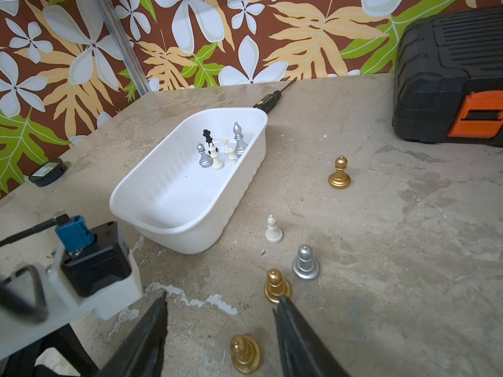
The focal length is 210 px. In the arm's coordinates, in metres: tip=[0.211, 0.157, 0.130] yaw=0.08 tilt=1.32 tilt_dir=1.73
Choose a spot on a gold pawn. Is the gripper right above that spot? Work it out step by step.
Gold pawn: at (244, 353)
Spot straight below the gripper: (261, 369)
Offset right in the image ~ -0.011 m
Offset up in the image ~ 0.008 m
Image right, in the arm's axes = (cos(yaw), sin(yaw)) = (cos(0.08), sin(0.08)) = (0.997, 0.080)
Image up, in the arm's axes = (-sin(yaw), cos(yaw)) = (-0.080, 0.997)
Move = offset right * image right + offset up * image up = -0.011 * (0.997, 0.080) + 0.008 * (-0.080, 0.997) = (-0.012, 0.007) m
Target = tip + move = (0.211, 0.157) + (-0.012, 0.007) = (0.199, 0.164) m
Length of the move = sqrt((-0.012)**2 + 0.007**2) = 0.014 m
Lined up (within 0.02 m)? 0.014 < 0.02, so yes
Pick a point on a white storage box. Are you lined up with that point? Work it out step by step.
White storage box: at (174, 202)
Spot straight below the gripper: (261, 369)
Offset right in the image ~ -0.112 m
Offset up in the image ~ 0.202 m
Image right, in the arm's axes = (cos(yaw), sin(yaw)) = (cos(0.08), sin(0.08)) = (0.997, 0.080)
Image up, in the arm's axes = (-sin(yaw), cos(yaw)) = (-0.080, 0.997)
Move = offset right * image right + offset up * image up = -0.112 * (0.997, 0.080) + 0.202 * (-0.080, 0.997) = (-0.128, 0.192) m
Target = tip + move = (0.211, 0.157) + (-0.128, 0.192) = (0.083, 0.349) m
Length of the move = sqrt((-0.128)**2 + 0.192**2) = 0.231 m
Lined up (within 0.02 m)? 0.231 >= 0.02, so no
